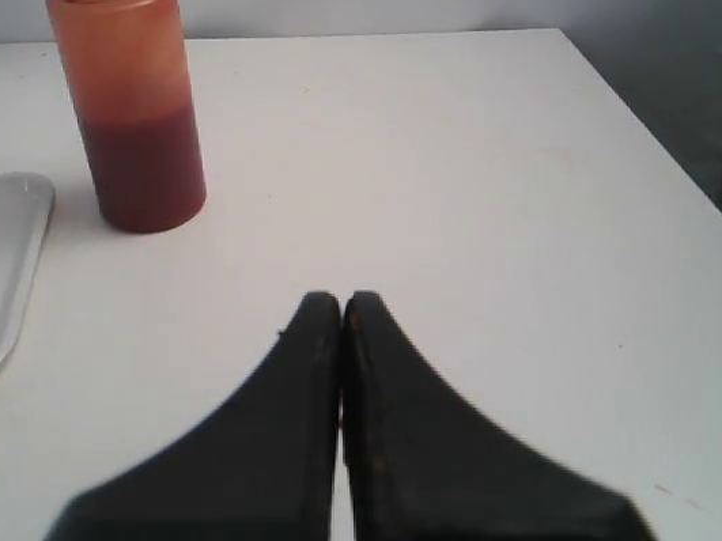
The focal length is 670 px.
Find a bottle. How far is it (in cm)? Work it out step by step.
Position in the image: (129, 93)
Endpoints: (66, 74), (183, 45)
Size in pixels = √((183 − 66)² + (74 − 45)²) = 121 px
Actual size ≈ 7.1 cm
Distance = focal length × actual size / size in pixels = 670 × 7.1 / 121 = 39.3 cm
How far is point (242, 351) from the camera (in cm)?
36.4
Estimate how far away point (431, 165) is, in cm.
53.3
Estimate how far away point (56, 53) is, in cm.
74.6
